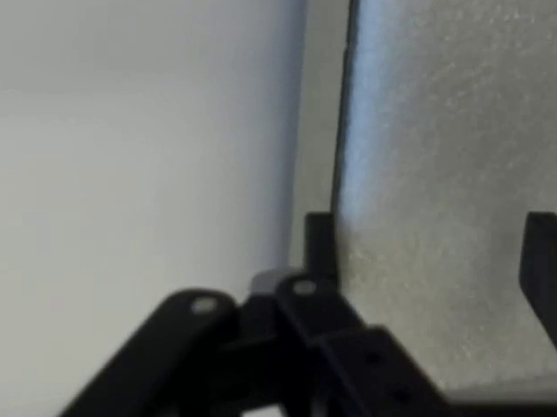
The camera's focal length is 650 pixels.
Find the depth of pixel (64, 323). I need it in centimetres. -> 21.2
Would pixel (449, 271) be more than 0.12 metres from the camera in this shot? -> Yes.
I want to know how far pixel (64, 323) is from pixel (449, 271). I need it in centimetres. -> 12.2
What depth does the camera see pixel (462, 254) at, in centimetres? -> 17.1
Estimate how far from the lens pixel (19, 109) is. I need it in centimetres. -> 20.0
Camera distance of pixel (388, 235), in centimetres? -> 16.8
